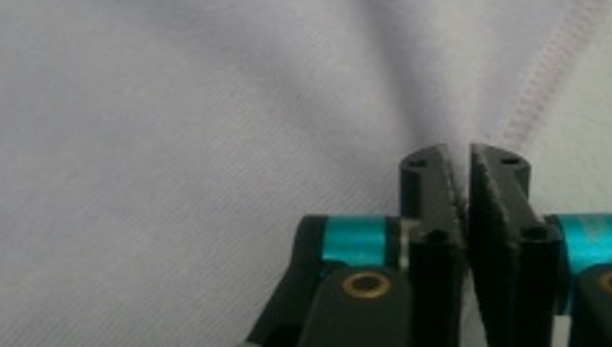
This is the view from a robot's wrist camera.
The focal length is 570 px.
* **point <220, 332> depth from viewpoint (cm):** 11.1
* **point <329, 126> distance from lens (cm):** 12.8
* **point <149, 50> to point <329, 126> dist (cm):** 5.0
